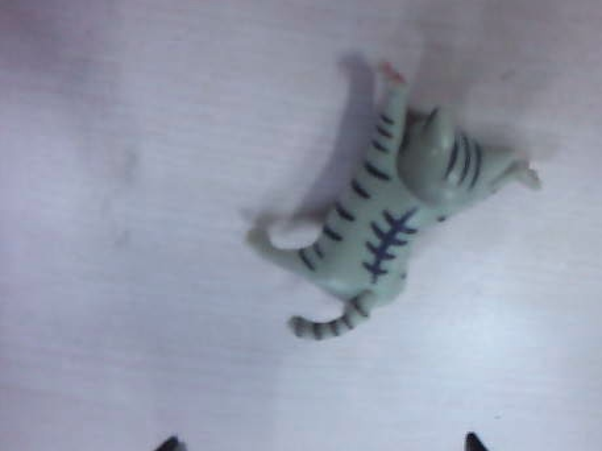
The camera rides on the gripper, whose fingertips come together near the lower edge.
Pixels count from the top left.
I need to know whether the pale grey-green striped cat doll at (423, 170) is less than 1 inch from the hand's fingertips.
No.

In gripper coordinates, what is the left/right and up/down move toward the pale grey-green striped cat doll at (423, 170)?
Right 0.015 m, then up 0.028 m.

